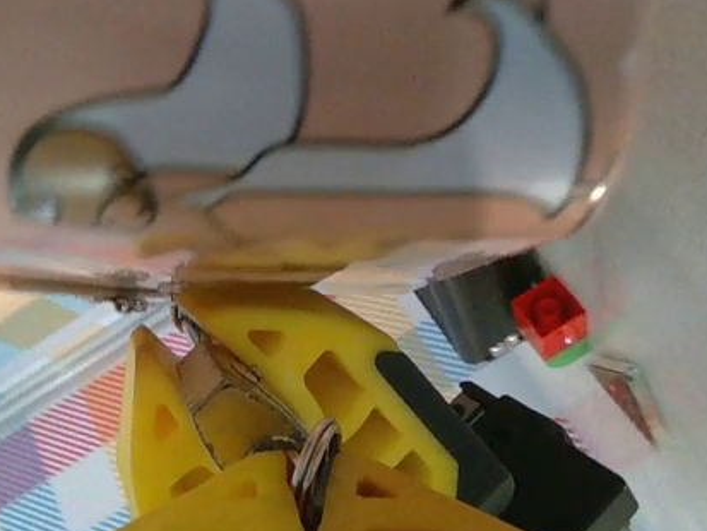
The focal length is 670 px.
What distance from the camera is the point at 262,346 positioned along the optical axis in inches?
4.62

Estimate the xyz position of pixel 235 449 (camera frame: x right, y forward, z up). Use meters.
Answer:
(-0.020, 0.114, -0.031)

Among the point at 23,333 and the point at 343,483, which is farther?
the point at 23,333

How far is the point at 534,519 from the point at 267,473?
0.076 meters

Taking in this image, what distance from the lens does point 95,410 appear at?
0.894m

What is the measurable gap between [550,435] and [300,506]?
0.316ft

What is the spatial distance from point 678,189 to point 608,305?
150 millimetres

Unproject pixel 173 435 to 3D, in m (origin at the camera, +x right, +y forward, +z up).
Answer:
(-0.031, 0.113, -0.029)

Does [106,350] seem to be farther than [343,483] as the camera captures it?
Yes

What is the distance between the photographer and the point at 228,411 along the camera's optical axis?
11.4cm

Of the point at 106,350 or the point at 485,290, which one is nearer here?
the point at 485,290

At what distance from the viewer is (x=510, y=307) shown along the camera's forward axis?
461mm

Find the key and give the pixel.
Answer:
[310,449]

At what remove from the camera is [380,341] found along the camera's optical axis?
0.402ft

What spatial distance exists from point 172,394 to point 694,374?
28.1cm

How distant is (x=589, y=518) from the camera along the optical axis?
0.135 metres

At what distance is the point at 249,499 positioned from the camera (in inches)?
3.10

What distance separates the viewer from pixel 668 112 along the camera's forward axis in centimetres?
21.1
